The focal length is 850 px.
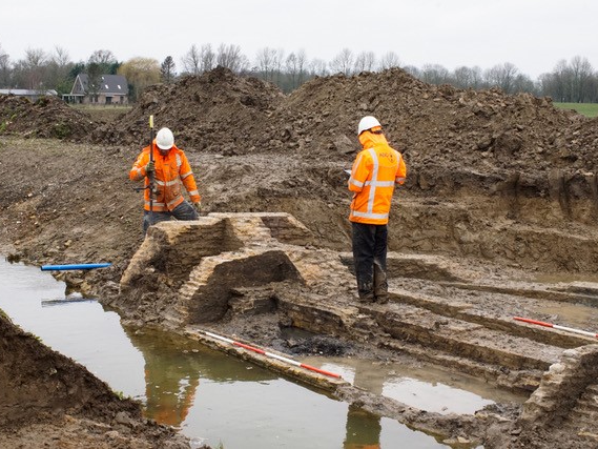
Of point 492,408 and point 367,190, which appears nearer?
point 492,408

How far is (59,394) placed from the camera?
20.2 ft

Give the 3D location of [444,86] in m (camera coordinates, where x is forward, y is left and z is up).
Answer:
(20.11, -3.42, 3.25)

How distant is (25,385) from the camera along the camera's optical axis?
595 centimetres

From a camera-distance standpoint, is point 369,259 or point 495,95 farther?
point 495,95

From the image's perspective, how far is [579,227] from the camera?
15.7 metres

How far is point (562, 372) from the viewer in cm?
670

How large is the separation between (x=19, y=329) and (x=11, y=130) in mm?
23651

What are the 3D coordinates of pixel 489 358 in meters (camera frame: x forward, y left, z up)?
(8.49, -1.89, -1.33)

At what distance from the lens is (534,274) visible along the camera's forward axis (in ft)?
46.5

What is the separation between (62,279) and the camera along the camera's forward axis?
44.3 feet

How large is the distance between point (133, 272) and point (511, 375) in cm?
550

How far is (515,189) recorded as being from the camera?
1651 centimetres

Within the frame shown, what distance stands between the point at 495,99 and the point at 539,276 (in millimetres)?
6338

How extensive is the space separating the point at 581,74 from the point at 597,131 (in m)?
38.4

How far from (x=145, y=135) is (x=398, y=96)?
7254mm

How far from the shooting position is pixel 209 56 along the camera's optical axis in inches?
2080

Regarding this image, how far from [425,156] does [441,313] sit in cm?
815

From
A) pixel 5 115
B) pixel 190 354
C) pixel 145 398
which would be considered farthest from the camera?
pixel 5 115

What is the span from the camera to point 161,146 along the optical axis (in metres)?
12.1

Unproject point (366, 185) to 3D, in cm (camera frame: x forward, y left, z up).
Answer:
(969, -77, 44)

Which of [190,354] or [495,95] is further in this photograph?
[495,95]

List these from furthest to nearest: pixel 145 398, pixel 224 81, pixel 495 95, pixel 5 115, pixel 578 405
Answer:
1. pixel 5 115
2. pixel 224 81
3. pixel 495 95
4. pixel 145 398
5. pixel 578 405
